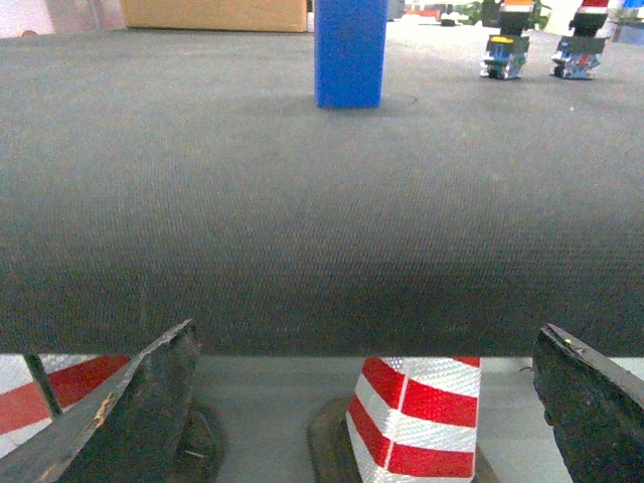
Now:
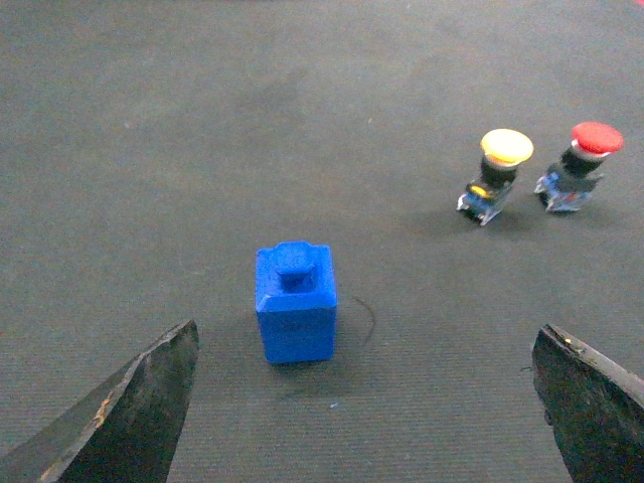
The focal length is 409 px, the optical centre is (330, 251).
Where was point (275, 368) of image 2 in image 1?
[324, 109]
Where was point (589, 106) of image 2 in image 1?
hidden
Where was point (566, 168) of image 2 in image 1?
[575, 33]
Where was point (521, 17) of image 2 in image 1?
hidden
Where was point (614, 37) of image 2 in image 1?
hidden
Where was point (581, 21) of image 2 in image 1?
hidden
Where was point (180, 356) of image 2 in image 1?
on the gripper
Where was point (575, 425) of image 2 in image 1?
on the gripper
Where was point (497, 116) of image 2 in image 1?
hidden
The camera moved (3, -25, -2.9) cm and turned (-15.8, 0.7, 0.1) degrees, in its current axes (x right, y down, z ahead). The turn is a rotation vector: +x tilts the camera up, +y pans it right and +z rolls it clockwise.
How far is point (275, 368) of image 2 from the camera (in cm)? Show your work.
Match in image 1: (324, 109)
Lens distortion: small
Without the rotation = (324, 109) rotated by (15.8, -0.7, -0.1) degrees = (317, -35)
Disparity in y = -35 − 368 = -403 px
Pixels from centre = -35 − 251 = -286 px
Depth = (focal length × move down − pixels from centre × move ahead) ÷ disparity = (409 × (-25) − (-286) × (-2.9)) ÷ (-403) = (-10225 − 829.4) ÷ (-403) = -11054.4 ÷ (-403) = 27.4 cm
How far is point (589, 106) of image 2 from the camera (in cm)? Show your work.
Match in image 1: hidden, so can't triangulate
Depth ≈ 54.3 cm
